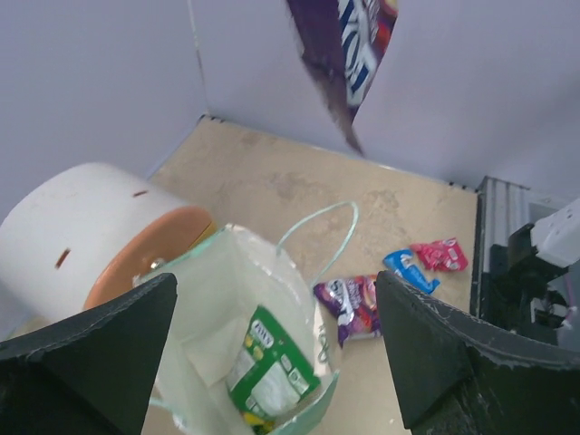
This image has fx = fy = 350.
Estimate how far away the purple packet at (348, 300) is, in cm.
55.4
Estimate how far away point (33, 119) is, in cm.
51.5
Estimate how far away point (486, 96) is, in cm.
68.9
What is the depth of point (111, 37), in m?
0.60
